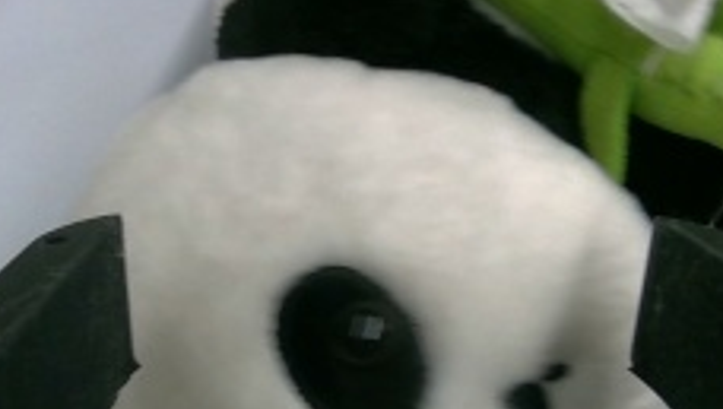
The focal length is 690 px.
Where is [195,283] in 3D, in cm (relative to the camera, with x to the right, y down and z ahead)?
(-3.2, 1.5, 13.2)

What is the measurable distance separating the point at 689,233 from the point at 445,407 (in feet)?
0.19

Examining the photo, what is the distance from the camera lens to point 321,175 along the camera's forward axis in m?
0.13

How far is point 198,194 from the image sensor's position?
5.27 inches

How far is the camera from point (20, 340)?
6.4 centimetres

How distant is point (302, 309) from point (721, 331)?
0.07 metres

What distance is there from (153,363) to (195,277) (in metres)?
0.02

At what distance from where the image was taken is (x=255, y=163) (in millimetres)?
132

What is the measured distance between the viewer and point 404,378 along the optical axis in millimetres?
129

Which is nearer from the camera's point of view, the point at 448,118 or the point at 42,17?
the point at 448,118

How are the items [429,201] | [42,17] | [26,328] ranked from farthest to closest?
[42,17]
[429,201]
[26,328]

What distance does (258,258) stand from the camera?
0.13 metres

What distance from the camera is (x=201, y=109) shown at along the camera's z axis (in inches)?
5.46

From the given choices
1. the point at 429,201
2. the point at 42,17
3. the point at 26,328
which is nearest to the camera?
the point at 26,328

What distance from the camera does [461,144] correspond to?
130 mm

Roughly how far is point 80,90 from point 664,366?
204 mm

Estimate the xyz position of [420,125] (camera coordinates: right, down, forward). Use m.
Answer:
(0.011, -0.015, 0.131)

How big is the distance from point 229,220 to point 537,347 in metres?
0.06

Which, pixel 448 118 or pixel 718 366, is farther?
pixel 448 118

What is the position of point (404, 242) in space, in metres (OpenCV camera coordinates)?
(0.008, 0.007, 0.126)

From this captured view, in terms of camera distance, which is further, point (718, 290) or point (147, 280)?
point (147, 280)

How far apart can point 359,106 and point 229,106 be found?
0.086 ft

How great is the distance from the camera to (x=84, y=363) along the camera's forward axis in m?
0.08
